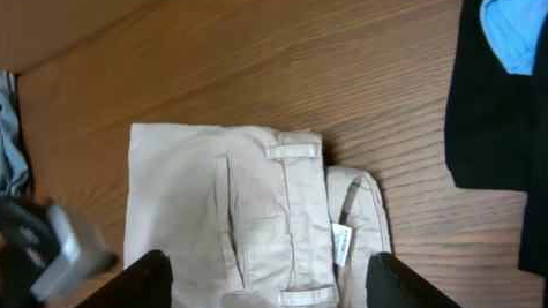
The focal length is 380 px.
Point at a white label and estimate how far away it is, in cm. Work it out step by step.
Location: (342, 232)
Endpoints: (342, 225), (342, 267)
Span in pixels = 267 - 225 = 42 px
Real span ~ 4.0 cm
Distance = focal length * real span / span in pixels = 380 * 4.0 / 42 = 36.2 cm
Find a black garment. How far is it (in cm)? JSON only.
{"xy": [543, 128], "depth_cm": 27.8}
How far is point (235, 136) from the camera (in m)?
0.41
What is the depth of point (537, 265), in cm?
28.3
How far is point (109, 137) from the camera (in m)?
0.56
